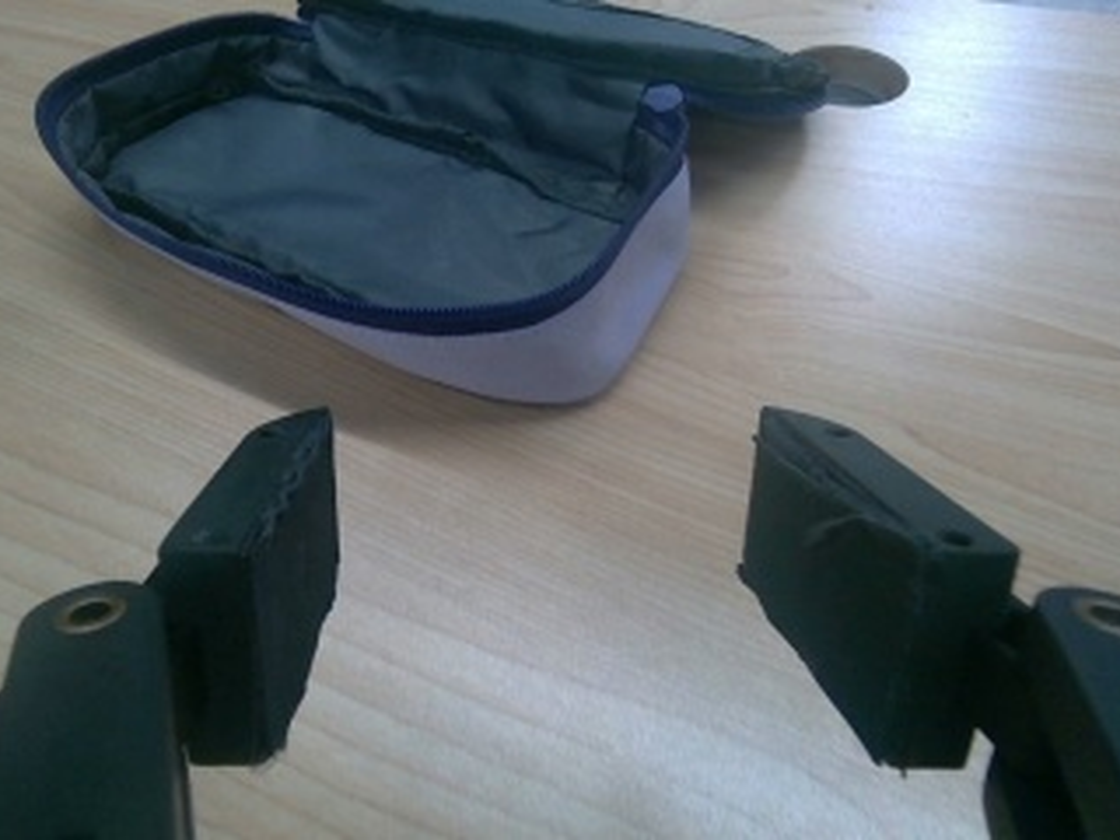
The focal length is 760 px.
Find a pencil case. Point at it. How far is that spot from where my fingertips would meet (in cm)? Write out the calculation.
Where the fingertips would meet: at (538, 463), depth ≈ 11.2 cm
Pencil case: at (400, 162), depth ≈ 28.4 cm
Ahead = object depth - fingertip depth = 28.4 - 11.2 = 17.2 cm
Right of the fingertips ≈ -3.8 cm
Down from the fingertips ≈ -10.2 cm
Distance = √(ahead² + right² + down²) = √(17.2² + (-3.8)² + (-10.2)²) = 20.4 cm
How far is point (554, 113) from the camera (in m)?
0.269
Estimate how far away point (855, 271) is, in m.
0.244
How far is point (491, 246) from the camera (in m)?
0.248
